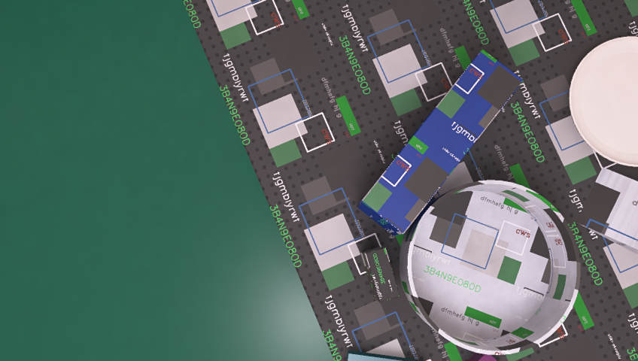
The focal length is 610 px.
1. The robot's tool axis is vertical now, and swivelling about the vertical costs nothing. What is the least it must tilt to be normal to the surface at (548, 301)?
89 deg
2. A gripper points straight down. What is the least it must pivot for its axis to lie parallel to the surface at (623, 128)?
90 deg
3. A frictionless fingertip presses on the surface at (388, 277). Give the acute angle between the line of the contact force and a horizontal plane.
90 deg
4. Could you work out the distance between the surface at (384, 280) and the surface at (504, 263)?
172 mm
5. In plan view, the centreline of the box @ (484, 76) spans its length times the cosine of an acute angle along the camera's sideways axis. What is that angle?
51 deg
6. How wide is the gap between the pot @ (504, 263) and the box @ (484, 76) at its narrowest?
6 mm
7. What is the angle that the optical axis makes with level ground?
84 deg
